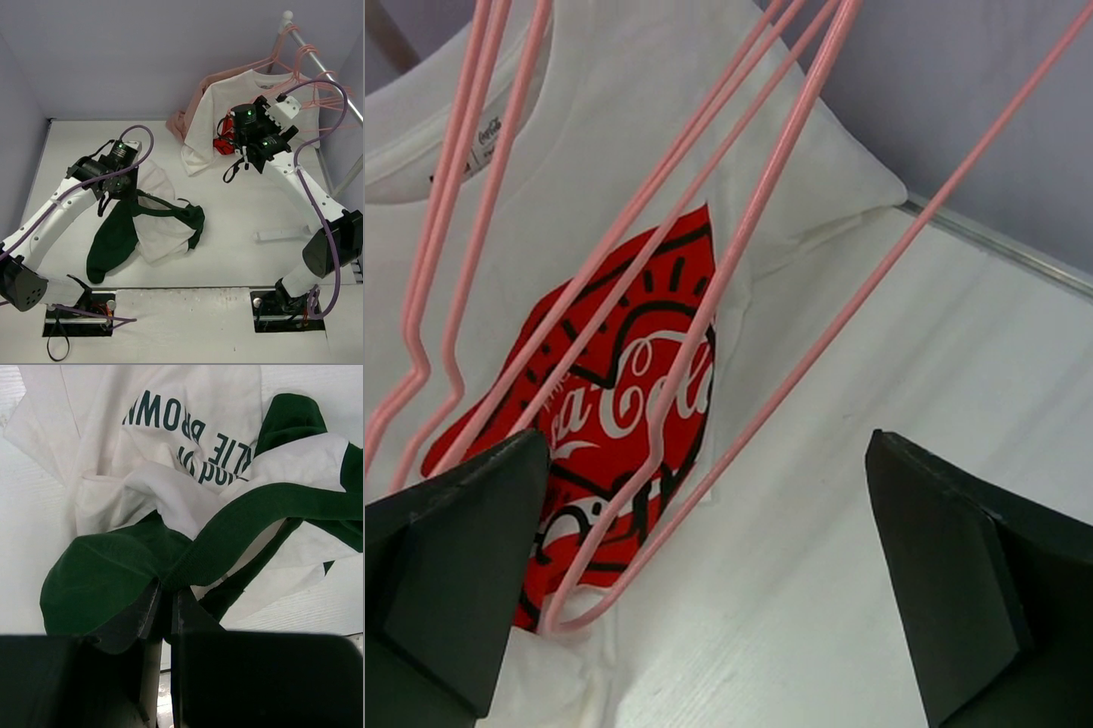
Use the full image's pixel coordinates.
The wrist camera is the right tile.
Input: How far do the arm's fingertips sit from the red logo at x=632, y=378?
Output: Approximately 28.4 cm.
